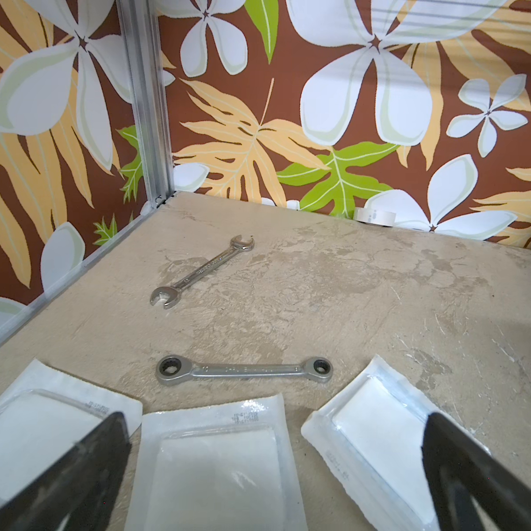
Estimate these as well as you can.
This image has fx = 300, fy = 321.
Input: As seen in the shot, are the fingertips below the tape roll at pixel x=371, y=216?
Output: Yep.
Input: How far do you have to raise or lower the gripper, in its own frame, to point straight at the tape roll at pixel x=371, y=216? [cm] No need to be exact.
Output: 6 centimeters down.
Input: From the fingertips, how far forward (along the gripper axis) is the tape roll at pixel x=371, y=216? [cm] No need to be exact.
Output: 37 centimeters.
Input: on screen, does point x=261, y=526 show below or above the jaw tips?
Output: Below.
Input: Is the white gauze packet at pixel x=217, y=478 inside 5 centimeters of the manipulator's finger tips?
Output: Nope.
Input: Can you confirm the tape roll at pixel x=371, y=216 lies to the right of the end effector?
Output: Yep.
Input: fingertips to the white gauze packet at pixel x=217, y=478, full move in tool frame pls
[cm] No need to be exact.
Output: 3 centimeters left, 10 centimeters down and 4 centimeters forward.
